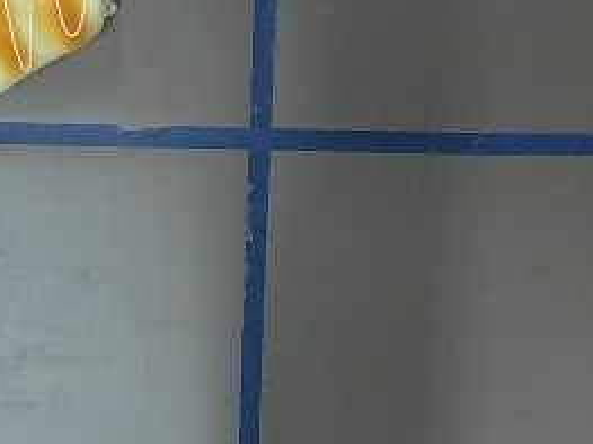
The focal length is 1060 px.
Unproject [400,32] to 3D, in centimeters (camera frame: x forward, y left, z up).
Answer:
(48.6, -4.6, 8.4)

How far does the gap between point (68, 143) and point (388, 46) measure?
0.151 m

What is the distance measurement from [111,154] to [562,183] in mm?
209

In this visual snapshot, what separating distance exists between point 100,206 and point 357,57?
5.31 inches

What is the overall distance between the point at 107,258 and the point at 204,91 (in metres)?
0.089

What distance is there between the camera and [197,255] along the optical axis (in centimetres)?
49.2

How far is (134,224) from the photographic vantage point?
487mm

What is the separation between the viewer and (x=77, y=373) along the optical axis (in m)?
0.495

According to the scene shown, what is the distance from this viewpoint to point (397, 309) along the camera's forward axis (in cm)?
50.5

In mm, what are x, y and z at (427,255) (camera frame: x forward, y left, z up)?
(502, -61, -16)

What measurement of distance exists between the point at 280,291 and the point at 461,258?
0.086 m

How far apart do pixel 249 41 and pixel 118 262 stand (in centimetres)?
11.7

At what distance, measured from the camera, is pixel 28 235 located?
19.03 inches

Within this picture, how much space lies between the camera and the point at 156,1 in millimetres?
474

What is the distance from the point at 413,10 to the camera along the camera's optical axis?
0.486m

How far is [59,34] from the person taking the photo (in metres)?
0.442

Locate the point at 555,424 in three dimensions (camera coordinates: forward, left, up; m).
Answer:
(0.520, -0.127, -0.100)

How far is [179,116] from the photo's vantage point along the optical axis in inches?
18.99
